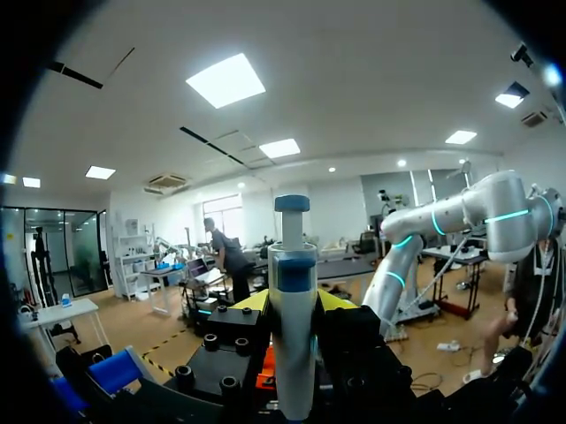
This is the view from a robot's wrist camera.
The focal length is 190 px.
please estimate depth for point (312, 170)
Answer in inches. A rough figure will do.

~171 inches

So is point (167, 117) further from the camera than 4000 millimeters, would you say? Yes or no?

No

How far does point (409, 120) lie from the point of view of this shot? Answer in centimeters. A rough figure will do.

~218 centimeters

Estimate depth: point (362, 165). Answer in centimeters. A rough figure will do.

~419 centimeters

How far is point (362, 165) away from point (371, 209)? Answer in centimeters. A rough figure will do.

~143 centimeters

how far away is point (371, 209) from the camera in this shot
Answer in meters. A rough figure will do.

~5.02 meters

